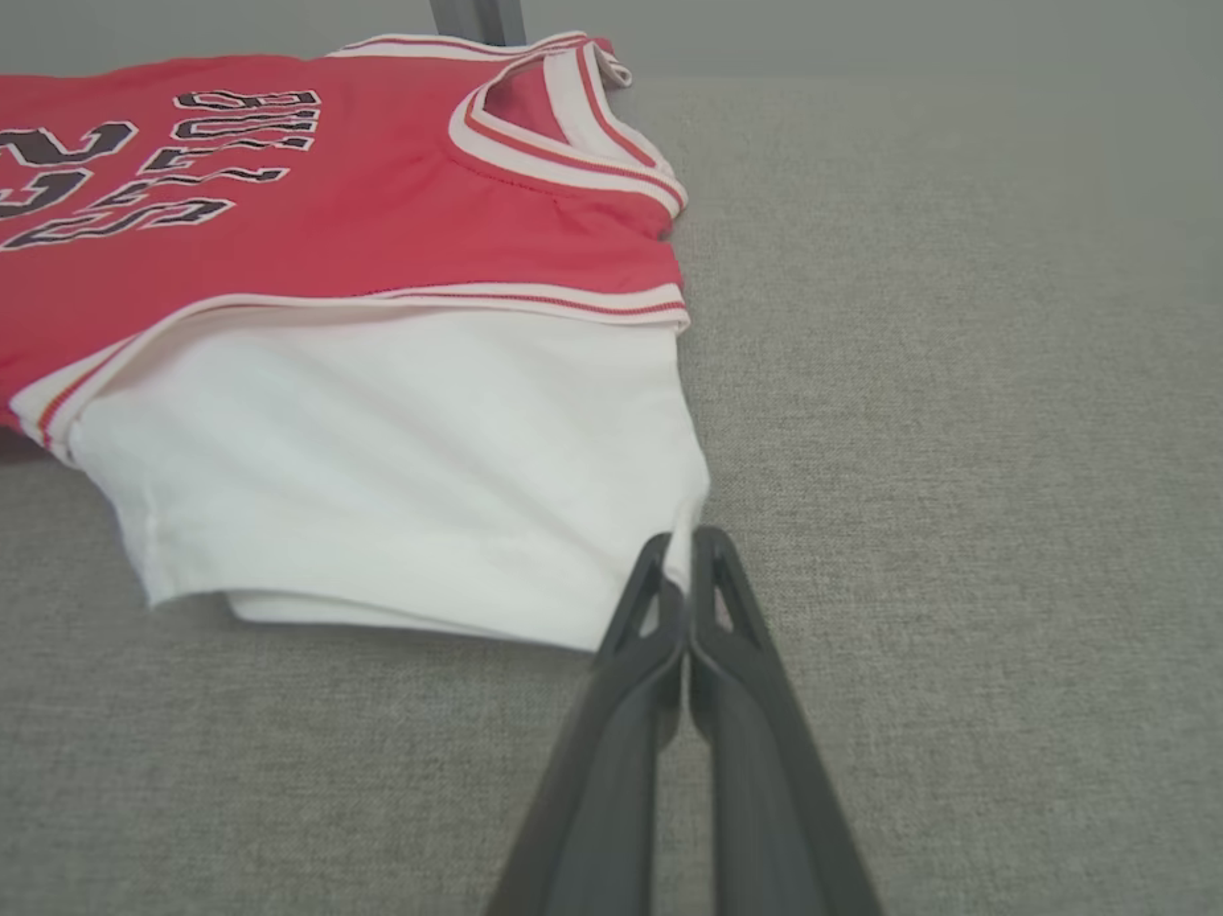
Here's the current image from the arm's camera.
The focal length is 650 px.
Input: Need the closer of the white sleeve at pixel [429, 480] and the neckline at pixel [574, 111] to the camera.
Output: the white sleeve
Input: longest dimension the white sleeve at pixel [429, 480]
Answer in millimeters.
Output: 129 mm
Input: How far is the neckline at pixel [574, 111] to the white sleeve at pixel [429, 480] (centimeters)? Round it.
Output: 17 cm
